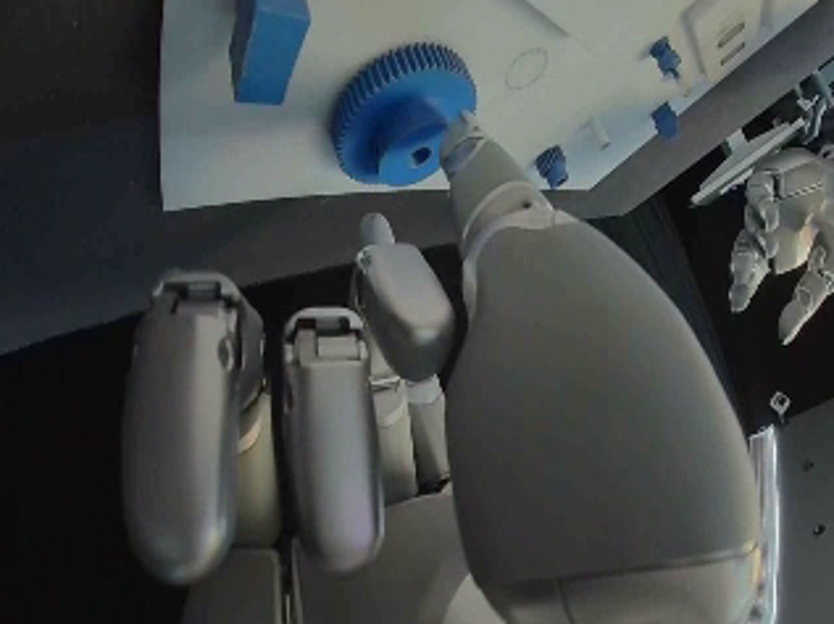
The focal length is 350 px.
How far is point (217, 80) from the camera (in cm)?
8.2
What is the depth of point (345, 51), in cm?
10.0
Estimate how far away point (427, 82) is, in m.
0.118
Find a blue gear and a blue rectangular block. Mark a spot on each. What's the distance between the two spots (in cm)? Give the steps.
Blue gear: at (390, 119), depth ≈ 12.0 cm
Blue rectangular block: at (272, 19), depth ≈ 5.5 cm
Offset in the image plane ≈ 1.1 cm
Depth offset = 12.0 - 5.5 = 6.5 cm
Total distance = √(offset in the image plane² + depth offset²) = √(1.1² + 6.5²) = 6.6 cm
